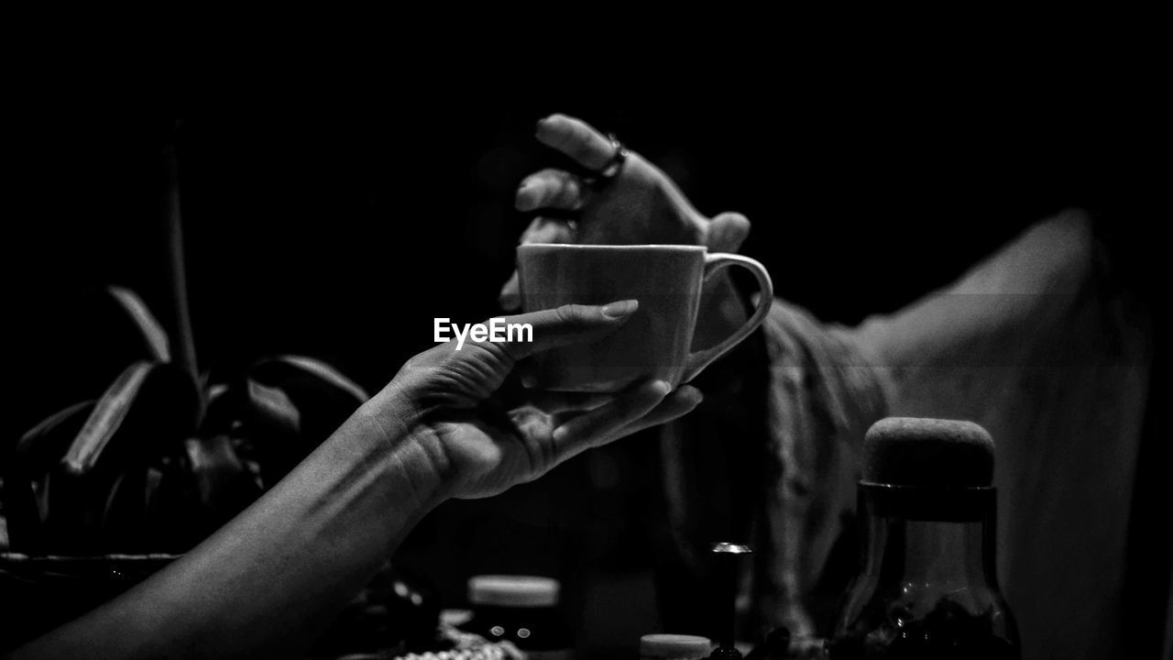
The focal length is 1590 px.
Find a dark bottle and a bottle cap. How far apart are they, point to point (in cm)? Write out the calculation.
Dark bottle: at (926, 550), depth ≈ 72.4 cm
Bottle cap: at (928, 454), depth ≈ 68.6 cm
Difference in the image plane ≈ 4.7 cm
Depth difference = 72.4 − 68.6 = 3.8 cm
Distance = √(difference in the image plane² + depth difference²) = √(4.7² + 3.8²) = 6.0 cm
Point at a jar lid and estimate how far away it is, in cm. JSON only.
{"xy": [513, 591], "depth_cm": 90.9}
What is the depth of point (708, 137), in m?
1.058
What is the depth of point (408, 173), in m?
1.055
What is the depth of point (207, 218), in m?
1.052
